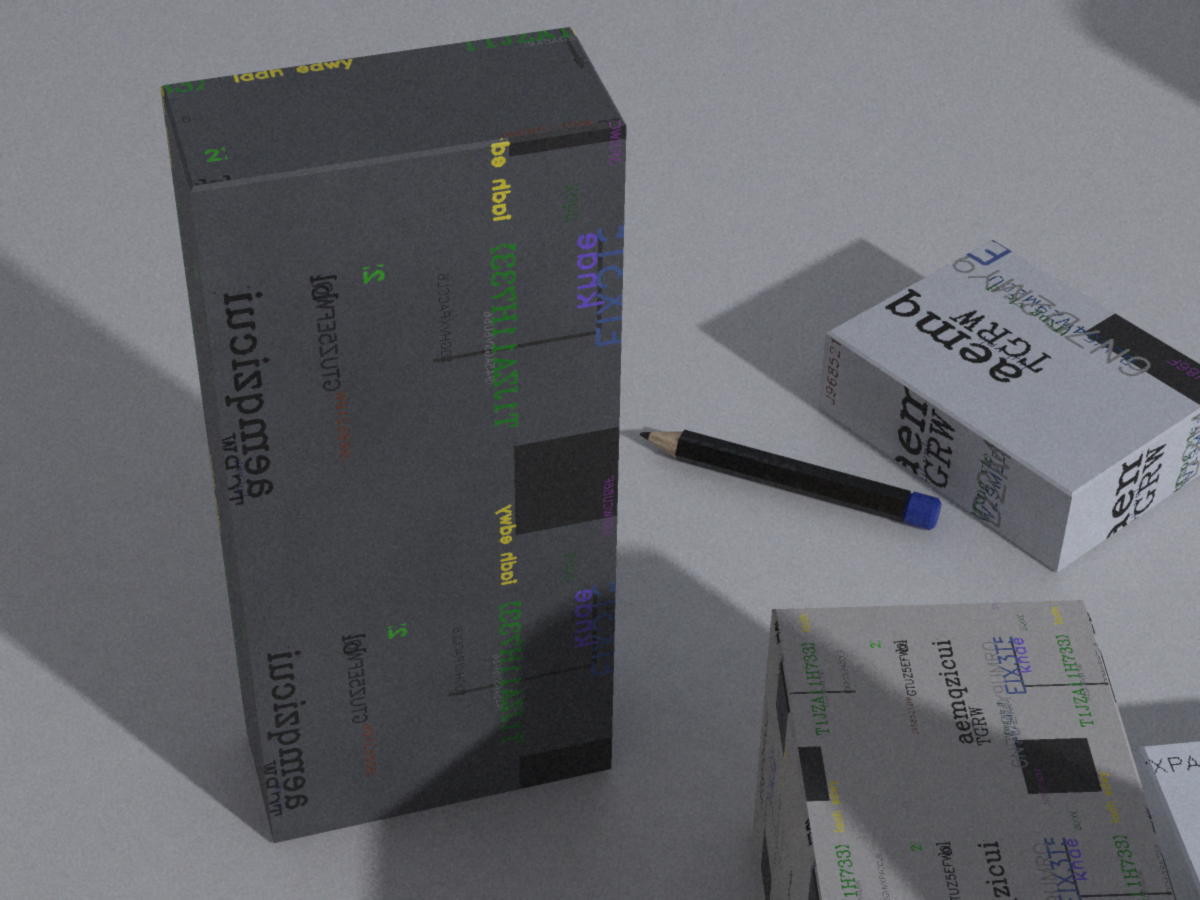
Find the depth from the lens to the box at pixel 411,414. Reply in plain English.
The box at pixel 411,414 sits about 45.8 cm away.

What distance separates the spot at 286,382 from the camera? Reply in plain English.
Its depth is about 44.3 cm.

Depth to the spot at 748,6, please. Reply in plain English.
About 82.3 cm from the camera.

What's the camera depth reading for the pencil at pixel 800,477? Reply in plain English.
That's 61.8 cm.

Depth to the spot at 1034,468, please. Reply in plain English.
59.1 cm from the camera.

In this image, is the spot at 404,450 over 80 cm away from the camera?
No

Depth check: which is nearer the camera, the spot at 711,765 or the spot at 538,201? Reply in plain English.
I'd say the spot at 538,201.

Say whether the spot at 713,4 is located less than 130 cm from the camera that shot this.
Yes

